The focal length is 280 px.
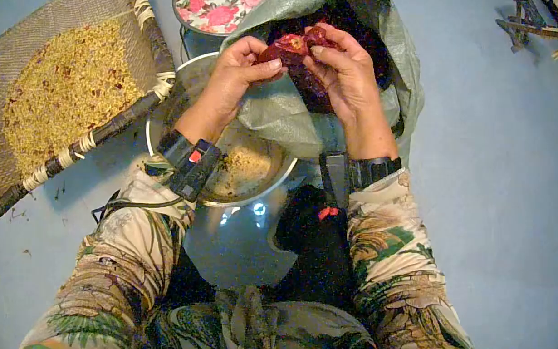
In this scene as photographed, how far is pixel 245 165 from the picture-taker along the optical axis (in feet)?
2.701

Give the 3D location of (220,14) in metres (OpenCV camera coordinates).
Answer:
(-0.144, -0.382, 0.582)

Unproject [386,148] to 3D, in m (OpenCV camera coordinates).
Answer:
(0.130, -0.030, 0.321)

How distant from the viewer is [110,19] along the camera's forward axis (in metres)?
0.494

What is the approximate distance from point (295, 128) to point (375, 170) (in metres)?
0.170

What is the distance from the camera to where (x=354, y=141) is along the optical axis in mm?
336

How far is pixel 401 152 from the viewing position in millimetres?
788

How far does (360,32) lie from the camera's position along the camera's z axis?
48.0 cm

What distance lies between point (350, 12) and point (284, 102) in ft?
0.706

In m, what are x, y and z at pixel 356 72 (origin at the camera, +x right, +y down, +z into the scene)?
(0.090, -0.119, 0.303)

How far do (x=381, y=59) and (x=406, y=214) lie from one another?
13.82 inches

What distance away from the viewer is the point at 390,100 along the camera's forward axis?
543mm

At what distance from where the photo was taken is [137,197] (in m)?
0.297

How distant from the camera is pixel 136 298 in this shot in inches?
9.43

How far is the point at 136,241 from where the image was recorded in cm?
28.0
